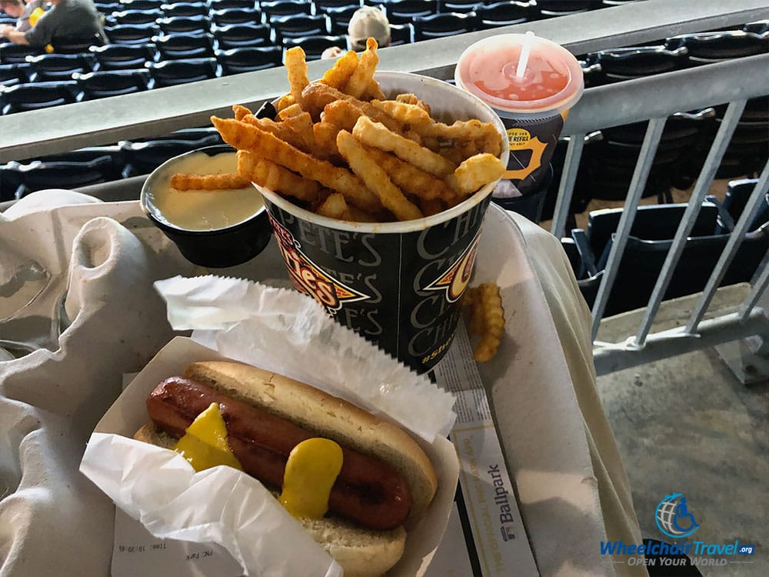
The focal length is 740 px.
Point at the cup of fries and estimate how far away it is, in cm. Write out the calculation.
Location: (376, 195)
Edge pixels: (300, 50), (443, 355)
Apparent size = sqrt((443 - 300)**2 + (355 - 50)**2) = 337 px
Physical size ~ 17.7 cm
Depth = focal length * physical size / apparent size = 740 * 17.7 / 337 = 38.9 cm
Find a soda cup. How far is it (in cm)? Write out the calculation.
Location: (524, 97)
Edge pixels: (507, 34), (544, 180)
Apparent size = sqrt((544 - 507)**2 + (180 - 34)**2) = 151 px
Physical size ~ 10.3 cm
Depth = focal length * physical size / apparent size = 740 * 10.3 / 151 = 50.5 cm
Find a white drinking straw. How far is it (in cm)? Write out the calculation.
Location: (524, 55)
Edge pixels: (518, 78), (530, 31)
Apparent size = sqrt((530 - 518)**2 + (78 - 31)**2) = 49 px
Physical size ~ 3.3 cm
Depth = focal length * physical size / apparent size = 740 * 3.3 / 49 = 49.8 cm
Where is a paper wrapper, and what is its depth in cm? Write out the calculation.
Location: (305, 348)
Edge pixels: (160, 281), (455, 417)
Apparent size = sqrt((455 - 160)**2 + (417 - 281)**2) = 325 px
Physical size ~ 17.8 cm
Depth = focal length * physical size / apparent size = 740 * 17.8 / 325 = 40.5 cm
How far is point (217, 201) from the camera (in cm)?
47.3
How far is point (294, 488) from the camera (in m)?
0.388
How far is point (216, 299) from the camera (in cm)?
40.8
